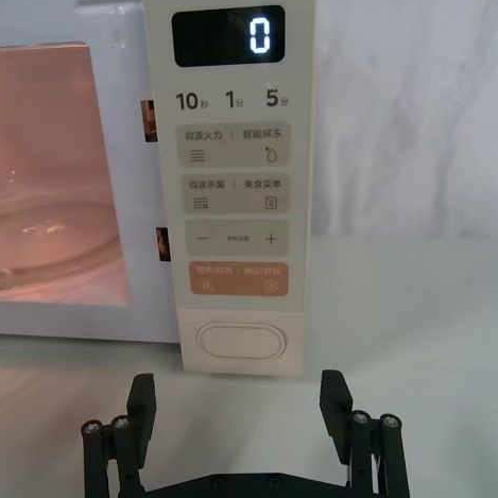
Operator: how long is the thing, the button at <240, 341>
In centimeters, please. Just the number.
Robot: 5.7
